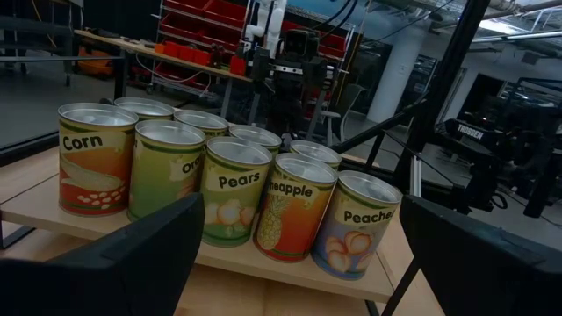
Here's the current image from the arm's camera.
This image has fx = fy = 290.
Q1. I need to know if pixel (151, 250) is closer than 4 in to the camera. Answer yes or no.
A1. yes

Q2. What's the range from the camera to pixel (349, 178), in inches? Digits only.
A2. 12.4

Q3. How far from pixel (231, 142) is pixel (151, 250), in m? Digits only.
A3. 0.239

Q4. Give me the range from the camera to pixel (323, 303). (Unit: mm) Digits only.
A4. 318

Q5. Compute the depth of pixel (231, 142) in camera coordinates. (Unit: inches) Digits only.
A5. 11.9

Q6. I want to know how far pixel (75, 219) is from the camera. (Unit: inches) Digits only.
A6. 10.8

